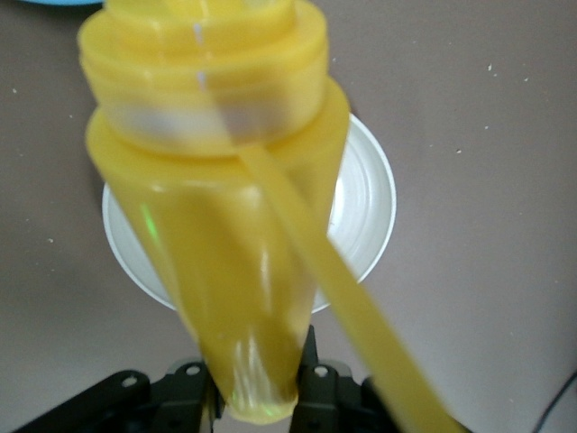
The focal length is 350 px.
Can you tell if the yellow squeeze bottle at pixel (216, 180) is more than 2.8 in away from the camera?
yes
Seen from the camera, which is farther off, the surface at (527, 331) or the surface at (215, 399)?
the surface at (527, 331)
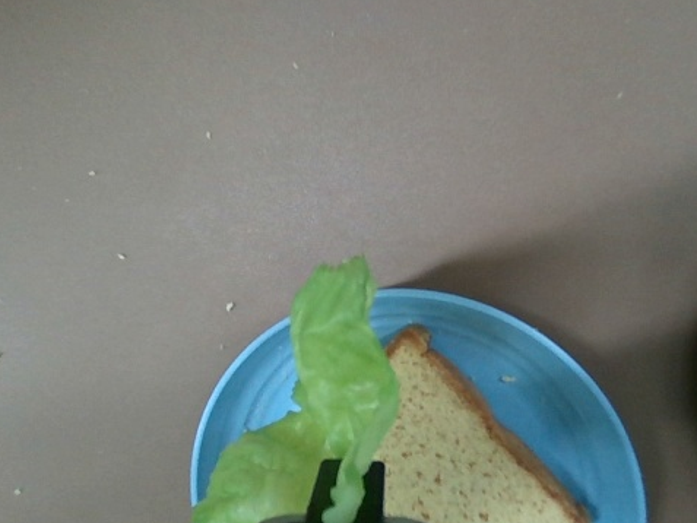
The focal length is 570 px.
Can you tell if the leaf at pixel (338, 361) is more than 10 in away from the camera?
no
